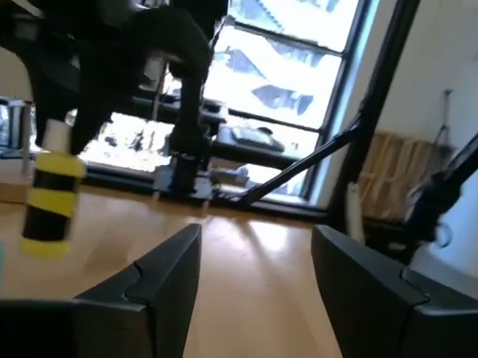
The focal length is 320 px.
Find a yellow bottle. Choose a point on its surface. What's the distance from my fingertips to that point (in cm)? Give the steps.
Where the fingertips would meet: at (255, 238), depth: about 11.0 cm
Yellow bottle: at (60, 168), depth: about 22.5 cm
Forward = object depth - fingertip depth = 22.5 - 11.0 = 11.5 cm
Right of the fingertips: about -12.6 cm
Down from the fingertips: about -2.9 cm
Total distance = sqrt(forward^2 + right^2 + down^2) = sqrt(11.5^2 + (-12.6)^2 + (-2.9)^2) = 17.3 cm
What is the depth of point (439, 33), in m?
2.896
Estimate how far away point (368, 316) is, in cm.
7.1
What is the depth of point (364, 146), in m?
0.700
